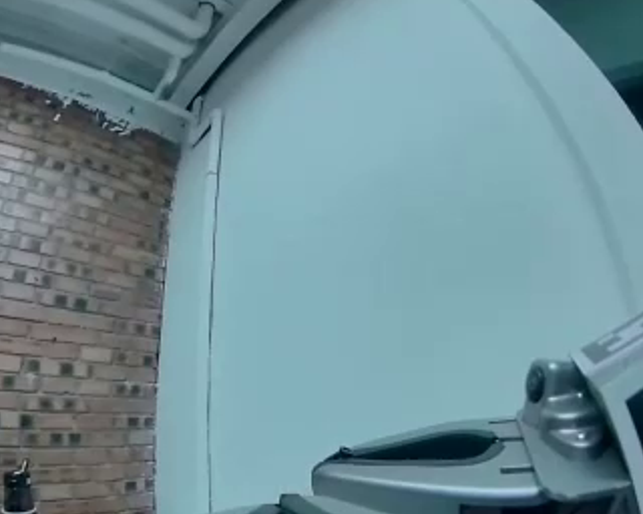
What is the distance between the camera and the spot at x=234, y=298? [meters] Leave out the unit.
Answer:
0.795
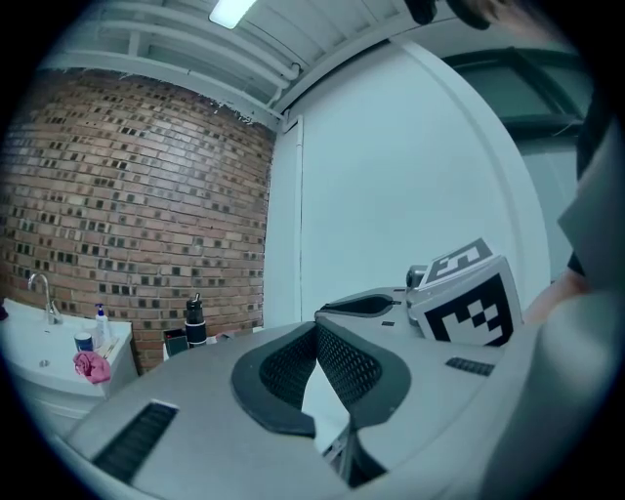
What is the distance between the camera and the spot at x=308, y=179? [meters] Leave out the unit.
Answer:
0.834
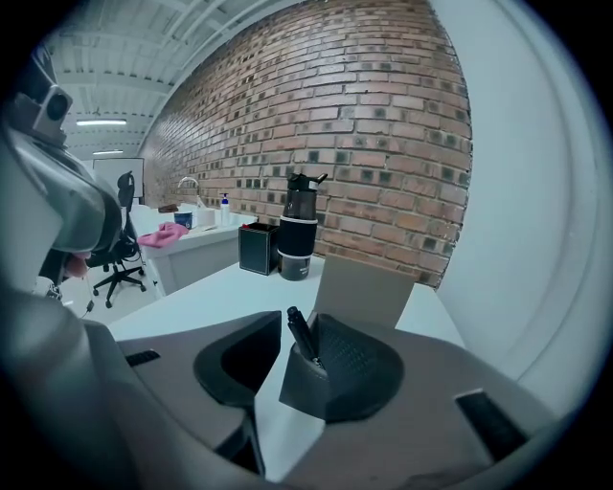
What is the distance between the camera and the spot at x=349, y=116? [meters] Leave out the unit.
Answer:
0.414
